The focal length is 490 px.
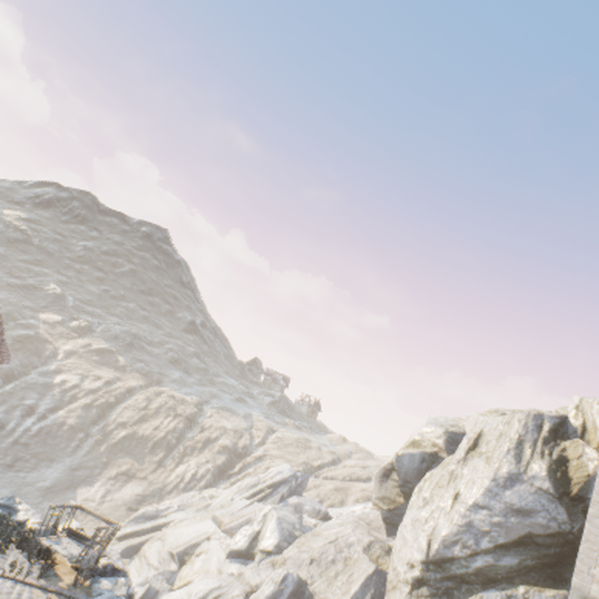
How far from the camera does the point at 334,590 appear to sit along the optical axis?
31.6m

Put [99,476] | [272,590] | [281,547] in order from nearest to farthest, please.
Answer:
[272,590] < [281,547] < [99,476]

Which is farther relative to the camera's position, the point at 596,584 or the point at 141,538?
the point at 141,538

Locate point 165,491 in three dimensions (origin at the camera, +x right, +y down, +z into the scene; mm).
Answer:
(-13728, 19708, 51399)

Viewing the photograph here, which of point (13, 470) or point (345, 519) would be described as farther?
point (13, 470)

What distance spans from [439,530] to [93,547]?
19.1 m

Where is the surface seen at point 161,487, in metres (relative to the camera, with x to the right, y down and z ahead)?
(-14.33, 19.40, 51.83)

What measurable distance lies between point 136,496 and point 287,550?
19.9m

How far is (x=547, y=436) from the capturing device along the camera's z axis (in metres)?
27.9

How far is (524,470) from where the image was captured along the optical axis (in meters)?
26.6

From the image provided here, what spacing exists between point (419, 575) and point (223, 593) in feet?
45.7

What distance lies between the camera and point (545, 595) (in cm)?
2364

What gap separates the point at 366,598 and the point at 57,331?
60.7 m

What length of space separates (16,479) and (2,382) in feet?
47.9

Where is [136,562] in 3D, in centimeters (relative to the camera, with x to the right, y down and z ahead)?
(-1298, 2093, 4003)

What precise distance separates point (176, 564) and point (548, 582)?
1041 inches

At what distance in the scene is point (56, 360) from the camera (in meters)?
66.2

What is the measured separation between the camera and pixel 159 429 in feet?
199

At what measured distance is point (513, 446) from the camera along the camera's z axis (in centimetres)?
2798

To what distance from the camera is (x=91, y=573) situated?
15.3m

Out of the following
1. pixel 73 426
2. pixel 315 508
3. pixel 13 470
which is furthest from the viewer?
pixel 73 426

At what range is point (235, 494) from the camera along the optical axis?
47295 millimetres

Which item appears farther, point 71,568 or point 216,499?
point 216,499
